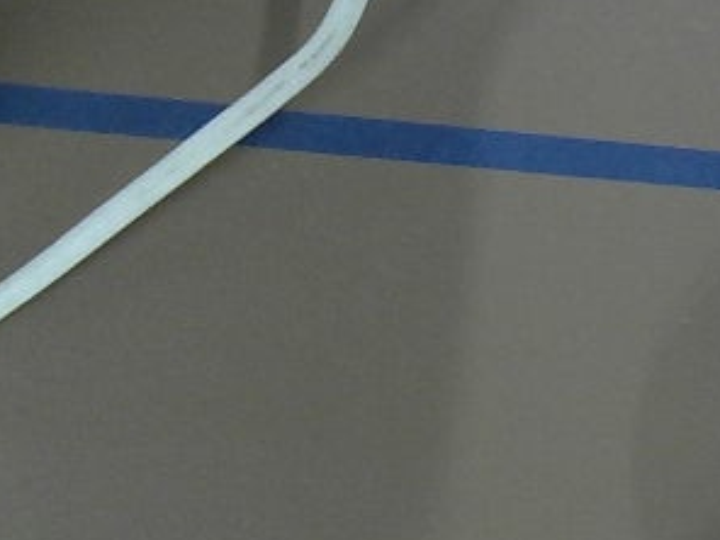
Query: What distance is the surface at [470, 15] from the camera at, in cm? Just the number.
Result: 28.9
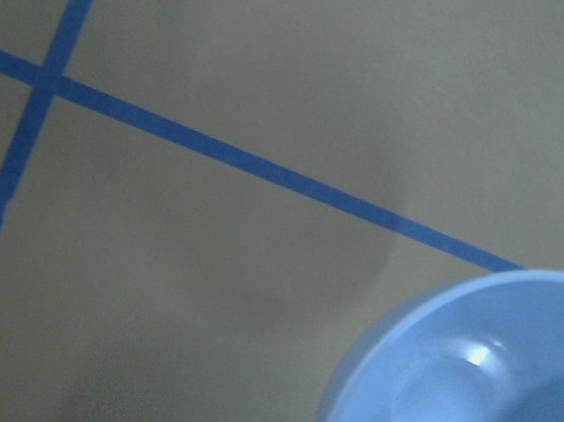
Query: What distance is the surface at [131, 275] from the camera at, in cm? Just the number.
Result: 23.8
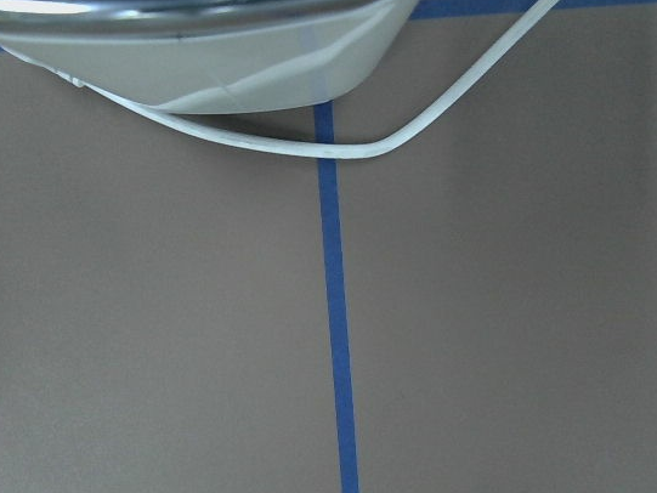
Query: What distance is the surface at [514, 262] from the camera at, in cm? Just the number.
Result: 31.4
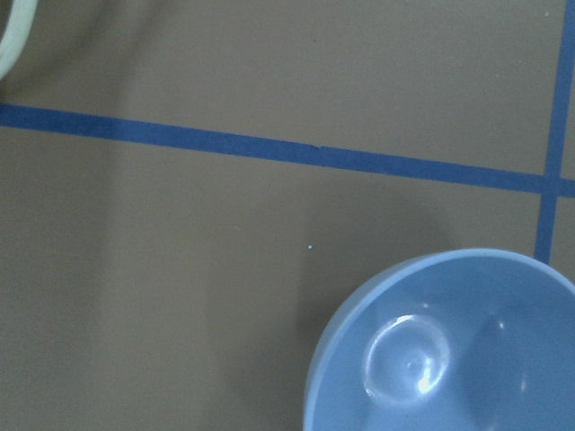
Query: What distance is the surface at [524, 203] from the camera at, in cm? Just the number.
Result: 22.6
